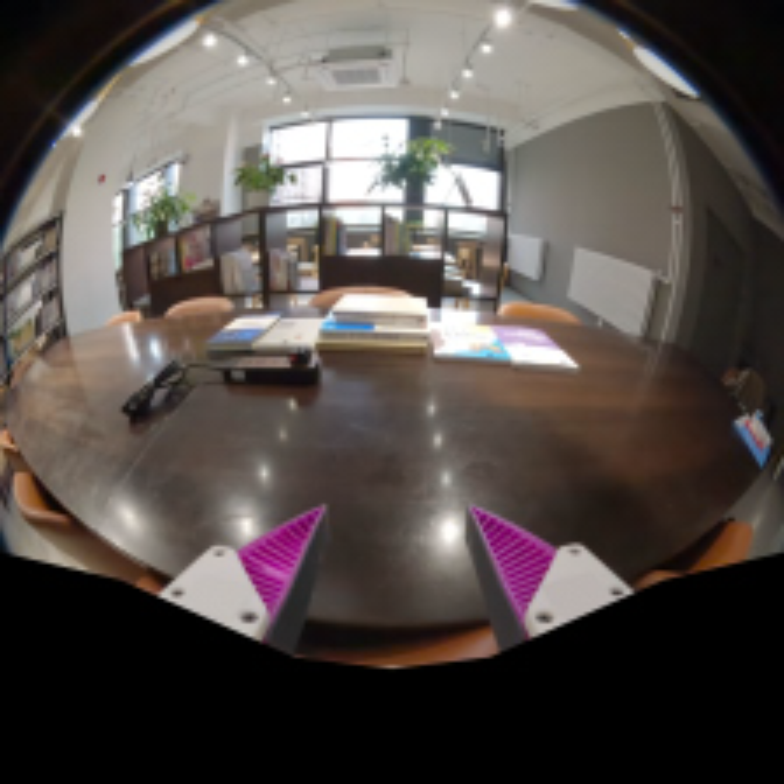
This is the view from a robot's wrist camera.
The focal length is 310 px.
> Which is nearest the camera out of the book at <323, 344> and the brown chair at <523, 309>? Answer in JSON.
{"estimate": "book"}
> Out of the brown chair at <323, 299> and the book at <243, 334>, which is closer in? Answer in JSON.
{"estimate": "book"}
